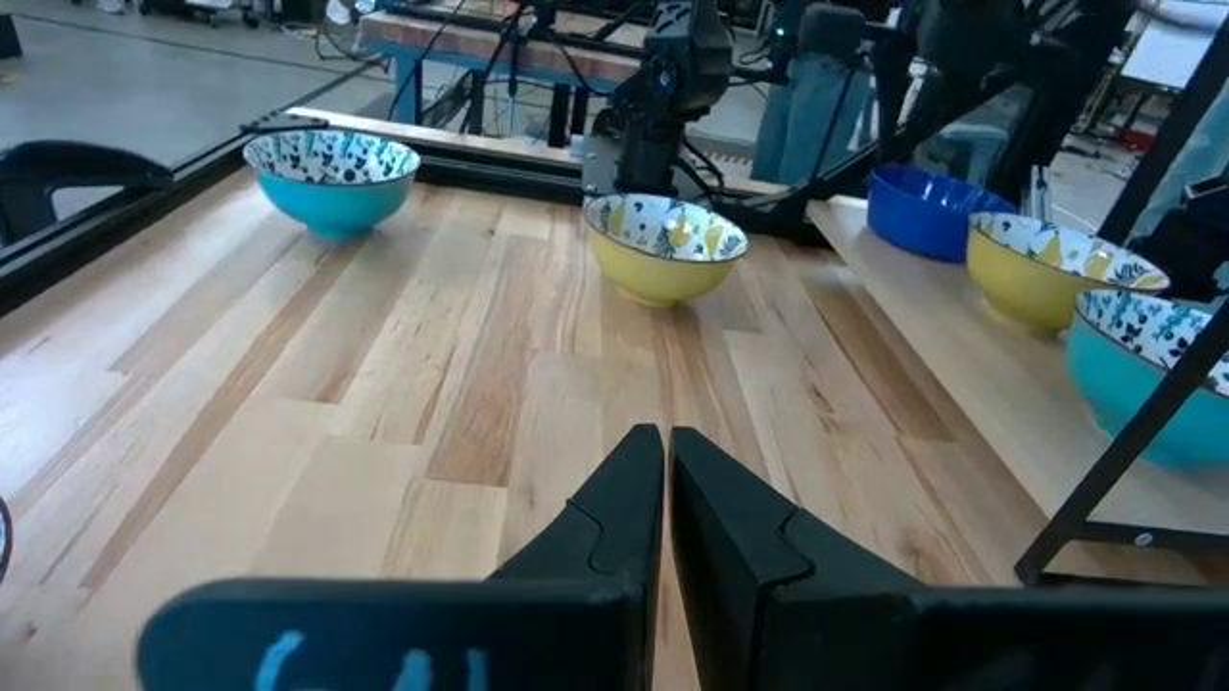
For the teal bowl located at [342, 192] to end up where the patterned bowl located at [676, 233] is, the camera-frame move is 23.5 centimeters right, 1.5 centimeters down and 6.8 centimeters forward.
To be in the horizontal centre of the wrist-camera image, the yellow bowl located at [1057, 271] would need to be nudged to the left.
